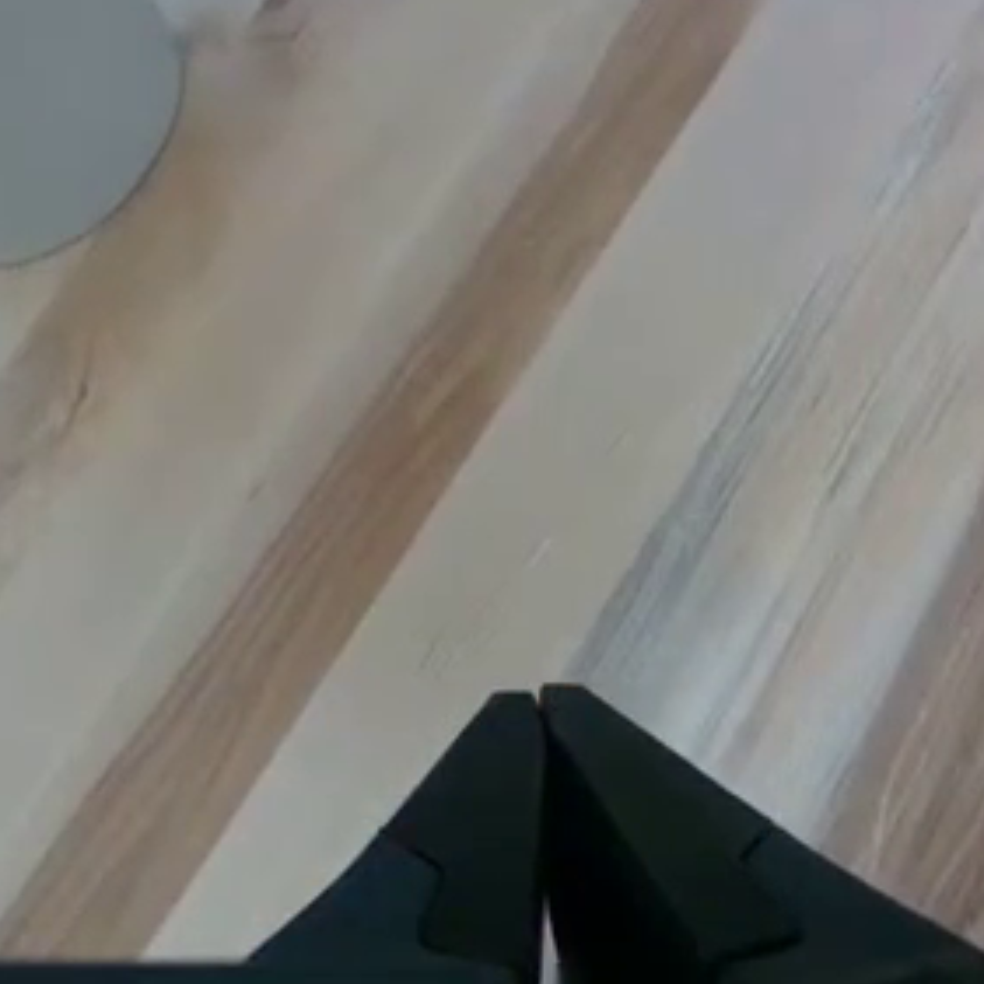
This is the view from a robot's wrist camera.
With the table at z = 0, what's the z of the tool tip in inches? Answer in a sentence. The tips are 4.3 inches up.
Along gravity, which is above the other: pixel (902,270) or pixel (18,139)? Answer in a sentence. It's pixel (18,139).
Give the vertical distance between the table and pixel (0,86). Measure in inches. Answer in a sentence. It's 2.0 inches up.
